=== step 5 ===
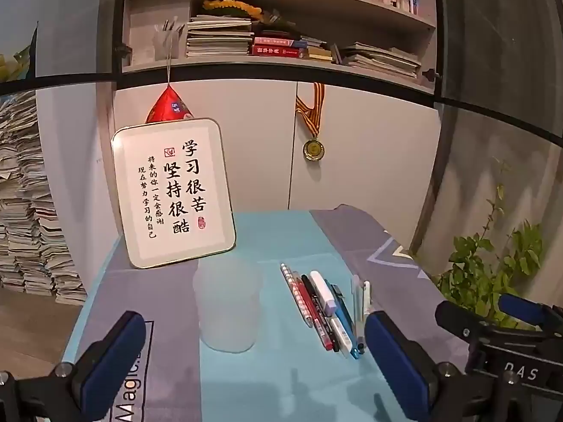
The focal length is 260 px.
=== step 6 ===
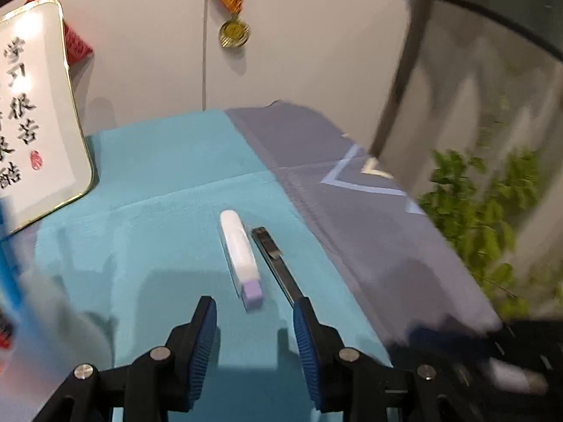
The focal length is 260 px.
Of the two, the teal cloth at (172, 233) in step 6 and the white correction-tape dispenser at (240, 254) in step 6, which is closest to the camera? The white correction-tape dispenser.
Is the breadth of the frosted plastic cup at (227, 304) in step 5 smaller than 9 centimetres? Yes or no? Yes.
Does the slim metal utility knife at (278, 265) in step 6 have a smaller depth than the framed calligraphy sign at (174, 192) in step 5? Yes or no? Yes.
